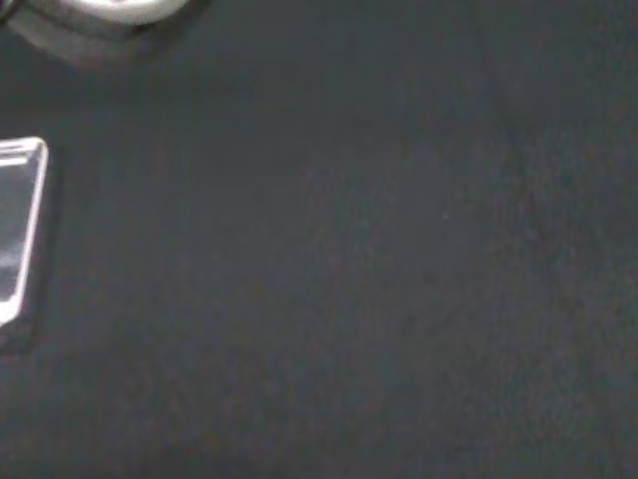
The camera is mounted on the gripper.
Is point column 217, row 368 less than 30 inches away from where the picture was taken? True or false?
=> true
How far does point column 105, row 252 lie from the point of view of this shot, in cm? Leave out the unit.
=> 35.5
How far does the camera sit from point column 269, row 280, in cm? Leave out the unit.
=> 33.7
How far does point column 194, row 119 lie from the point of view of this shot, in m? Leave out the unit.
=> 0.401
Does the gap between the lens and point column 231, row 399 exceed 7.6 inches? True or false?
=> true
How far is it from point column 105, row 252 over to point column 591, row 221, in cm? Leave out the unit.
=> 18.7
